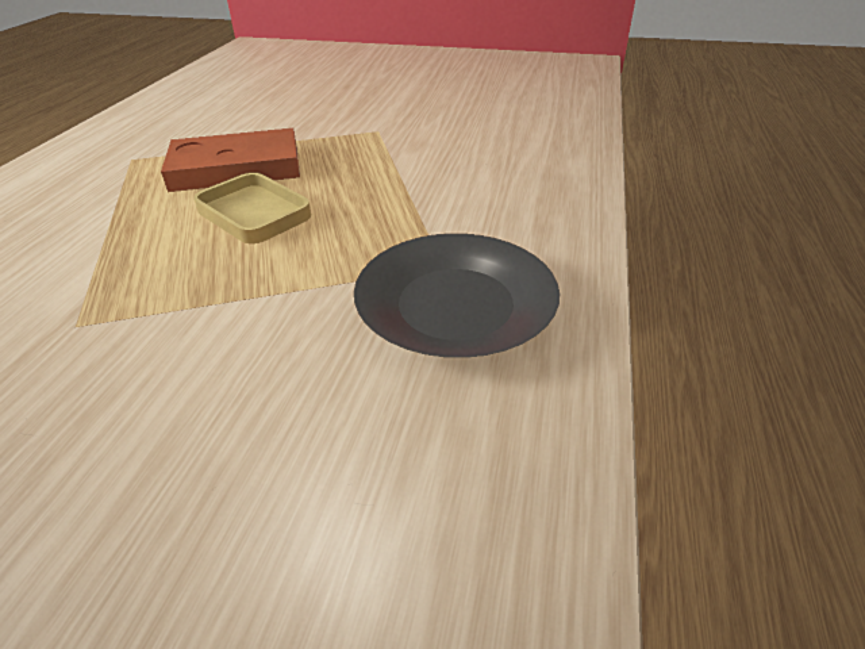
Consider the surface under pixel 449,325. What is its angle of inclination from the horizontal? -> 0°
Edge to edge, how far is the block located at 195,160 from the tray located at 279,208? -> 0.4 inches
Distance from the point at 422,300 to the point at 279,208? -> 10.8 inches
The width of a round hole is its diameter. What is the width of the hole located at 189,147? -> 1.5 inches
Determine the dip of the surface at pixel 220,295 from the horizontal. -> 0°
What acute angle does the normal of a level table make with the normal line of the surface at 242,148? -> 0°
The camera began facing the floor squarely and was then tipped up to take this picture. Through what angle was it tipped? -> 50°
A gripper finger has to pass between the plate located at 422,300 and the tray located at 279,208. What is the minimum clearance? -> 5.9 inches
